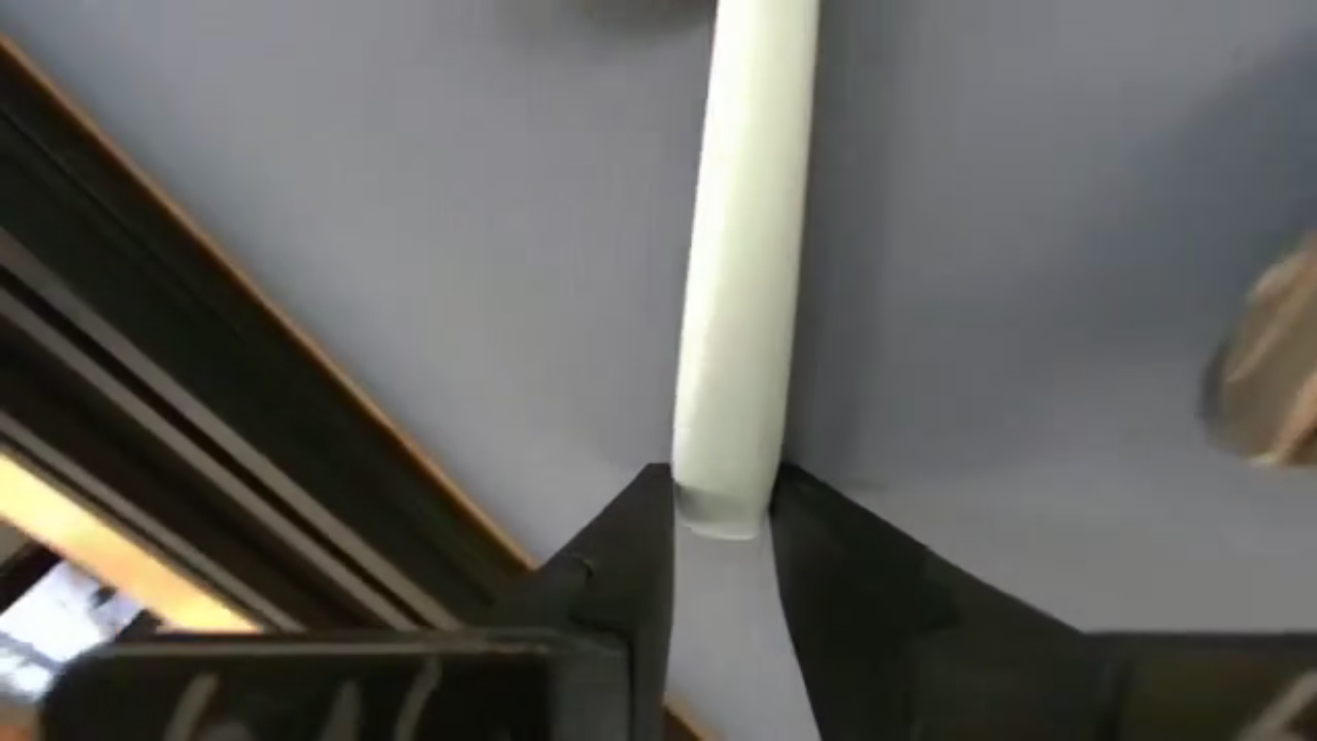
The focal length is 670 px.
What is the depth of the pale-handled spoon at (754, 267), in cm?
7.9
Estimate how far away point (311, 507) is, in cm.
12.9
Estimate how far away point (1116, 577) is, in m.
0.106
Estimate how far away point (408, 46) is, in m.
0.079
